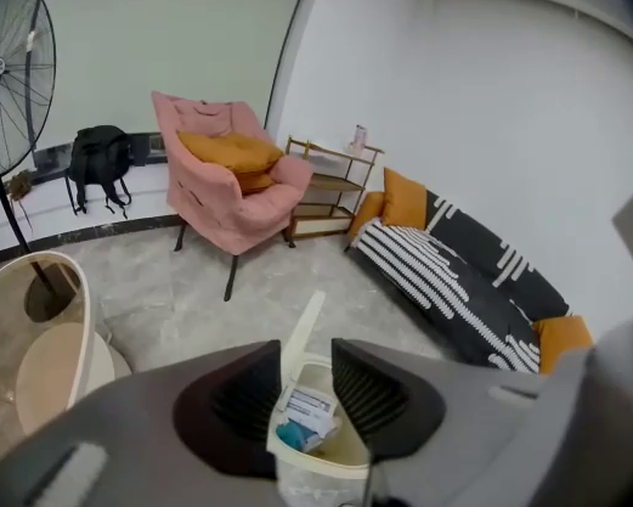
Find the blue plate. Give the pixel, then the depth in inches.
I can't see the blue plate here.
Compared with point column 352, row 186, is point column 203, row 244 closer to the camera? Answer yes or no.
Yes
Find the pink armchair. Give the pixel, then the depth in inches.
column 225, row 187, 20.5 in
